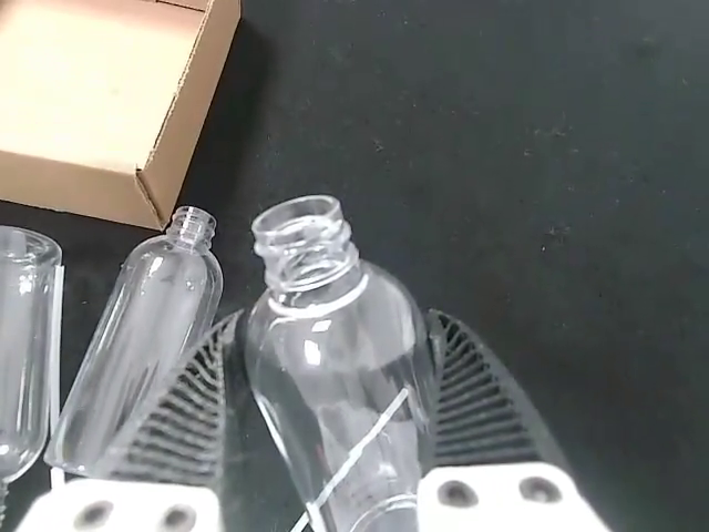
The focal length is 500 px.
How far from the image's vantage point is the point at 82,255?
23.6 cm

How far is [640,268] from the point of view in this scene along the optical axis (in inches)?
10.14

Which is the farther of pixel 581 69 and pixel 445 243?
pixel 581 69

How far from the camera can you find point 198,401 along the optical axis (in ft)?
0.324

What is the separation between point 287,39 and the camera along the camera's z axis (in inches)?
11.77

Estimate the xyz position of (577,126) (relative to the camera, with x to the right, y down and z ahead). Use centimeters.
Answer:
(13.2, -7.7, 29.1)

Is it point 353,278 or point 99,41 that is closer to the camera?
point 353,278

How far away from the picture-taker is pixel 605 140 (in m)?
0.288

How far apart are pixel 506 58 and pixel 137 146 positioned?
21.9 cm

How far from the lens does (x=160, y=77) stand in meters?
0.275

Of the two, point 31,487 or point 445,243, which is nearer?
point 31,487

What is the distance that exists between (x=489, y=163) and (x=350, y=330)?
194mm

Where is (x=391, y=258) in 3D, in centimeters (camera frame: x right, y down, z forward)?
(2.2, -0.1, 24.8)

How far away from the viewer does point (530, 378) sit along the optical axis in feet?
0.756

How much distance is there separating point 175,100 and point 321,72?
0.107 meters

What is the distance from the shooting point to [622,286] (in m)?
0.253

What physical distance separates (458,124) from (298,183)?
0.322 ft

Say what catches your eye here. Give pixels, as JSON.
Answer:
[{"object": "clear plastic bottle", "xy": [305, 254]}]
